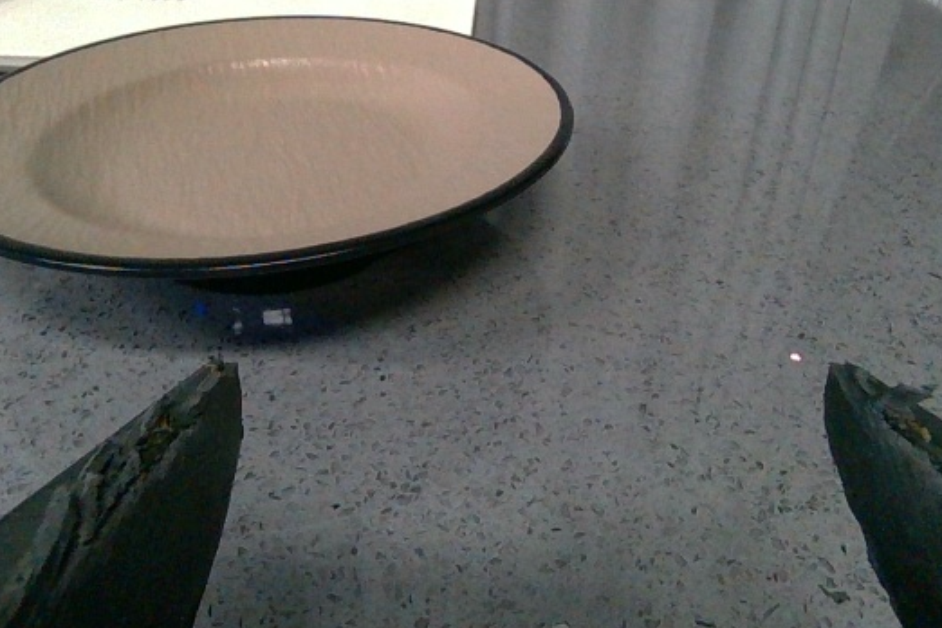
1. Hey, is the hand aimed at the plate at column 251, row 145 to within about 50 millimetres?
No
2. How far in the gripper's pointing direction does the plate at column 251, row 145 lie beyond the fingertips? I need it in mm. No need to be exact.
197 millimetres
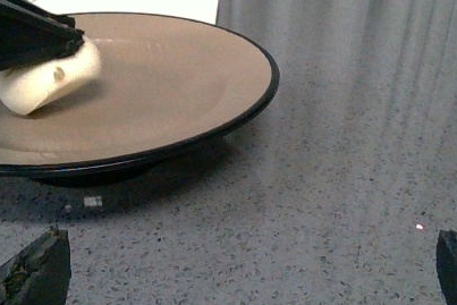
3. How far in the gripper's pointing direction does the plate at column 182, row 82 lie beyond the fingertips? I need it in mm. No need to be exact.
206 millimetres
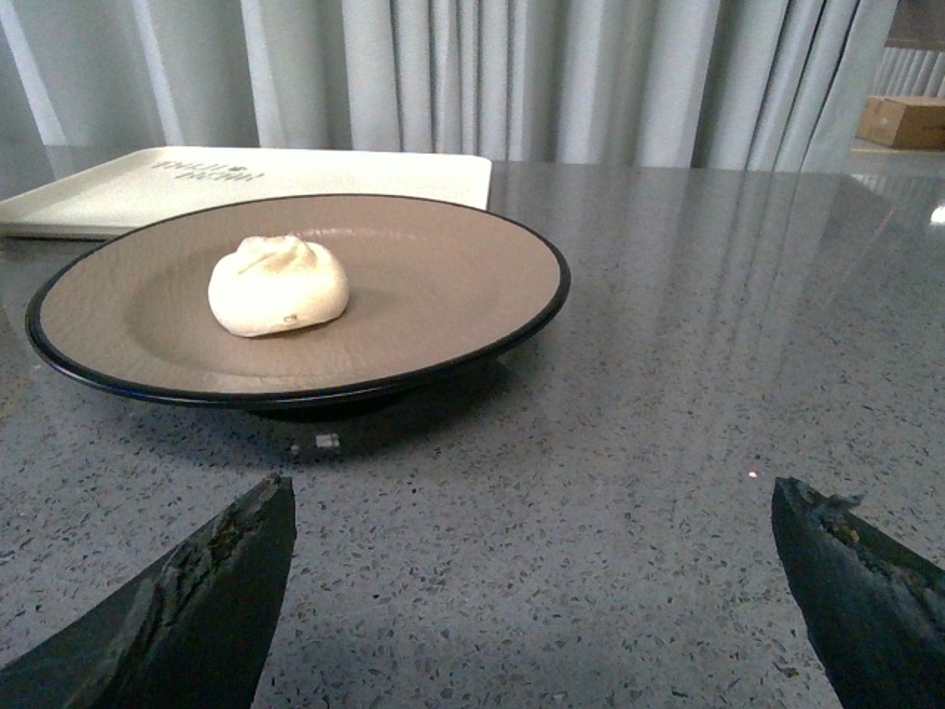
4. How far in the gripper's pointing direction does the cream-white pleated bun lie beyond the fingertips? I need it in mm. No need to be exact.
148 millimetres
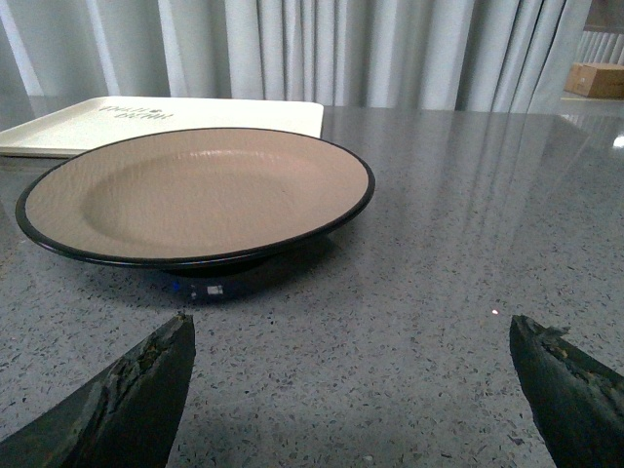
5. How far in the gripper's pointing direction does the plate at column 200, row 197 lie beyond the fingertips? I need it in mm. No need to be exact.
198 millimetres
